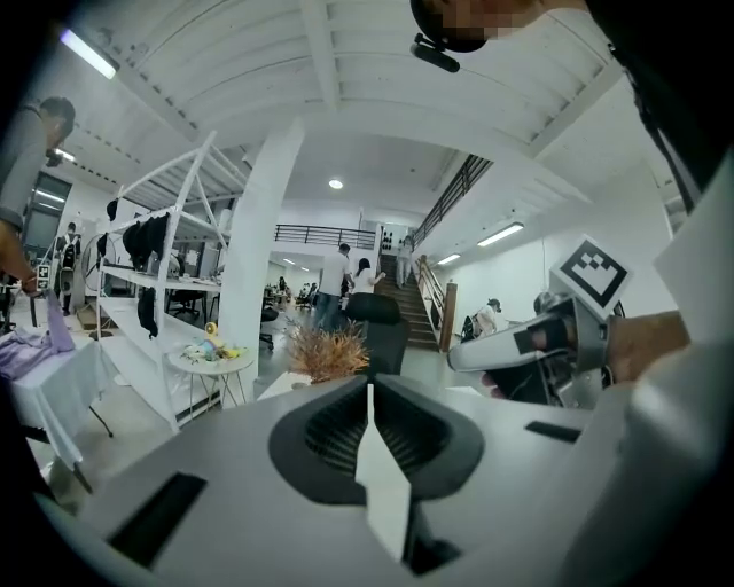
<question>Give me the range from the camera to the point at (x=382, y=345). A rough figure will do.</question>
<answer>1.0 m</answer>
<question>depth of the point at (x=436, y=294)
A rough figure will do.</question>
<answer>3.6 m</answer>
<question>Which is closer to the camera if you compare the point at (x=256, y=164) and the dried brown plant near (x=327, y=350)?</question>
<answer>the dried brown plant near (x=327, y=350)</answer>
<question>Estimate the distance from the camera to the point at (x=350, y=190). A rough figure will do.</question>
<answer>6.3 m</answer>
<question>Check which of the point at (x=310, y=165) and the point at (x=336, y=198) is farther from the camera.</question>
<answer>the point at (x=336, y=198)</answer>
